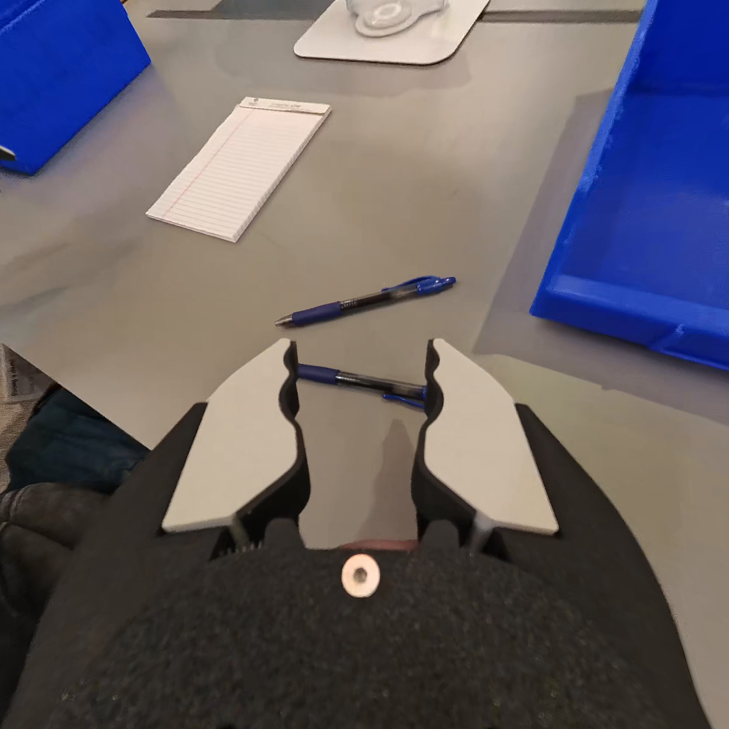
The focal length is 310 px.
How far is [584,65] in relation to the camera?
303 mm

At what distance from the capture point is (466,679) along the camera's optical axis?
4.0 cm

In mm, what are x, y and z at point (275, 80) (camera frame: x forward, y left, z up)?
(401, 117, 372)

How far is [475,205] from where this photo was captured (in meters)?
0.261

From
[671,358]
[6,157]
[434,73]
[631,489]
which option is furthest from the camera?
[434,73]

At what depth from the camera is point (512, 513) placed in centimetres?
6.2

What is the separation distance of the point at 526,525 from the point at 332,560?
0.038 metres

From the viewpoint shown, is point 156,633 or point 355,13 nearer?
point 156,633

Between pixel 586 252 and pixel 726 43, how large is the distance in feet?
0.693

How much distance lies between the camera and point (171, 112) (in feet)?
1.369

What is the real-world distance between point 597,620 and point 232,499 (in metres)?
0.067

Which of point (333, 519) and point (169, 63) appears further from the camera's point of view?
point (169, 63)

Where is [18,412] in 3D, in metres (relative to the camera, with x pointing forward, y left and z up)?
(1.194, 1.349, -0.189)

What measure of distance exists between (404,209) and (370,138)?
11.2cm

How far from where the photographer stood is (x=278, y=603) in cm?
4.6

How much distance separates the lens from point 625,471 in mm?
169

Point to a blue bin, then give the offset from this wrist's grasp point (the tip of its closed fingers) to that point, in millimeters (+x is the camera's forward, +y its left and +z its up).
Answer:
[650, 197], offset (87, -217, 116)

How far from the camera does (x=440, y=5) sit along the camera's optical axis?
381 millimetres
